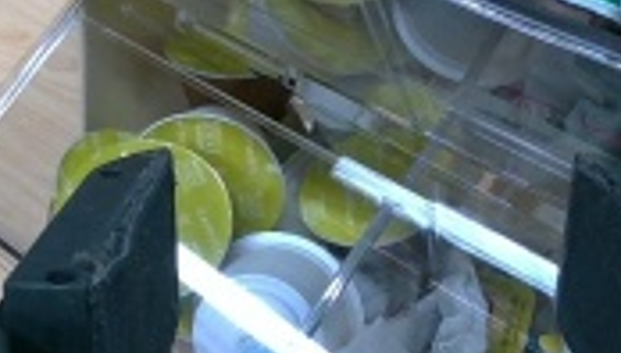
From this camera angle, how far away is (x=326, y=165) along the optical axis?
9.79 inches

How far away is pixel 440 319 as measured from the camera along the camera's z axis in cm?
22.2

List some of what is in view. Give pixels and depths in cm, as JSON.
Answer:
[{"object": "capsules", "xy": [201, 176], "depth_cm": 23.7}]

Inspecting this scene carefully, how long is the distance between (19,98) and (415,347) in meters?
0.15

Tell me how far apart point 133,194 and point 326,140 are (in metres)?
0.16

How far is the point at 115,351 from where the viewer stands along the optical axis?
3.00 inches

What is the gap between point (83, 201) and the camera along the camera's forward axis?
0.295ft

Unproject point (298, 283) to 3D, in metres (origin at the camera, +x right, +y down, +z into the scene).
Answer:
(-0.003, 0.031, 0.221)

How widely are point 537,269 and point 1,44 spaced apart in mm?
330

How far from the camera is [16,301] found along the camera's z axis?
7.1 cm

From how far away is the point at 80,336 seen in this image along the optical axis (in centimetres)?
7.2

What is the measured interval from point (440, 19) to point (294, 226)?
0.13m

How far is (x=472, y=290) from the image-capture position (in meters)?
0.22

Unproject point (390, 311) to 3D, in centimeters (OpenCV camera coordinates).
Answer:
(2.3, 3.9, 22.4)

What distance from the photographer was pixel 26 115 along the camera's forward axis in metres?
0.25
